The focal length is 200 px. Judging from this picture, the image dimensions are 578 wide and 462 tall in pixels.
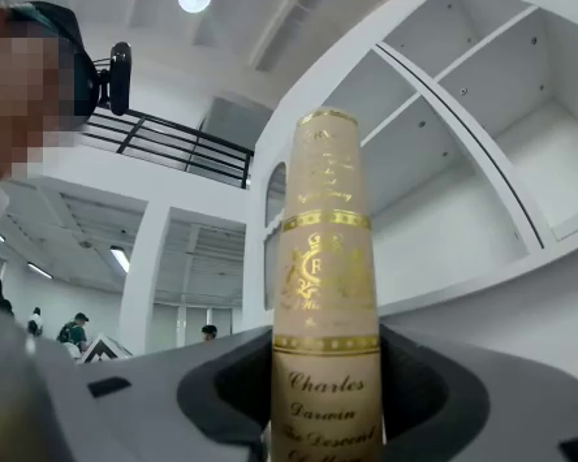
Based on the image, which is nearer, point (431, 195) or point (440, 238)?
point (440, 238)

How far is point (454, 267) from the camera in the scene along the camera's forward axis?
0.34 metres

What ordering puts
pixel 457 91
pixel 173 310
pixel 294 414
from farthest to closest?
1. pixel 173 310
2. pixel 457 91
3. pixel 294 414

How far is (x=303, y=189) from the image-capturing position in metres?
0.10

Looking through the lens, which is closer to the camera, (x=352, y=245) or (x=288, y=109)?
(x=352, y=245)

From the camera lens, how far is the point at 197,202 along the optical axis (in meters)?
1.92

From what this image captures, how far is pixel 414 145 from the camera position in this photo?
0.35 metres

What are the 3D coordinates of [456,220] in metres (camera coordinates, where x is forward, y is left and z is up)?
(0.357, -0.388, 0.026)

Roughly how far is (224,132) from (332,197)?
166.75 inches

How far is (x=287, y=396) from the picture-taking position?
77mm

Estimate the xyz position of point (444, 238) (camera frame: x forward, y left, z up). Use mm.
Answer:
(377, -368, -19)

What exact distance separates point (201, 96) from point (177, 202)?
8.280 ft

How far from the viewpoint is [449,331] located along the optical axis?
1.039 ft

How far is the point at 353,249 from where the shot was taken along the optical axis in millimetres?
89

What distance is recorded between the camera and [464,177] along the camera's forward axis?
0.35m

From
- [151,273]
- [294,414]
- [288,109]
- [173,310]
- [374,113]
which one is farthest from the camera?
[173,310]

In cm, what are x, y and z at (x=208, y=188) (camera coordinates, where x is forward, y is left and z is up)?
(203.9, 84.3, 44.2)

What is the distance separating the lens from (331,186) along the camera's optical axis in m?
0.10

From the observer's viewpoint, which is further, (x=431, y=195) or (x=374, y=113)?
(x=374, y=113)

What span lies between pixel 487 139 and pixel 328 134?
225 millimetres

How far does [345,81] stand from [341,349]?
2.216ft

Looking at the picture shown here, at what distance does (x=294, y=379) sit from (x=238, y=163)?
9.917 feet

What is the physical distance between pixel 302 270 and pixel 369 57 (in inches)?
25.59
